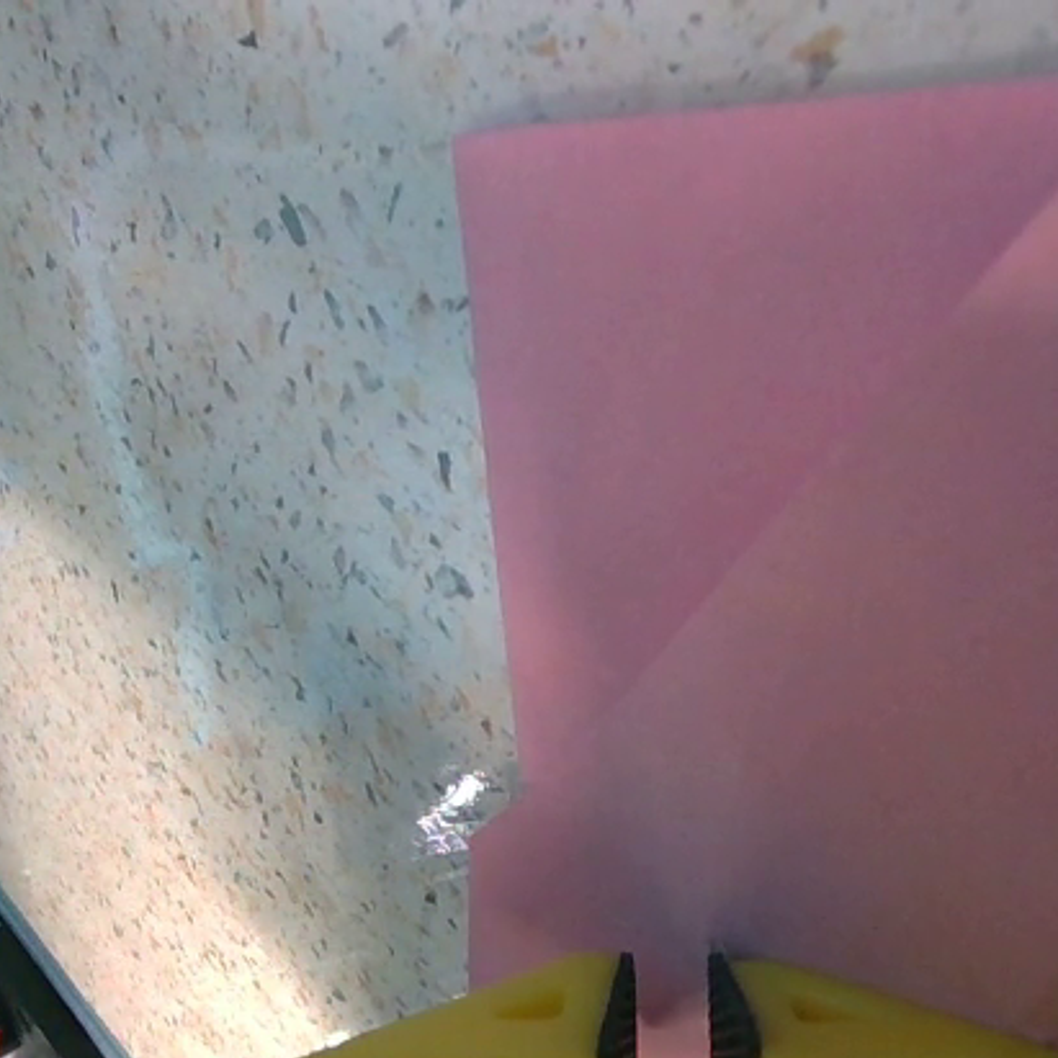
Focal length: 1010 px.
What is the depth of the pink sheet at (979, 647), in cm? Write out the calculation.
True span ≈ 6.0 cm
Edges: (971, 90), (986, 1019)
Span in pixels = √((986 - 971)² + (1019 - 90)²) = 929 px
Depth = focal length · true span / span in pixels = 1010 · 6.0 / 929 = 6.5 cm
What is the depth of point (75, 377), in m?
0.150
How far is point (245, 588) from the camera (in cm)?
13.4
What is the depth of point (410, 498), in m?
0.101
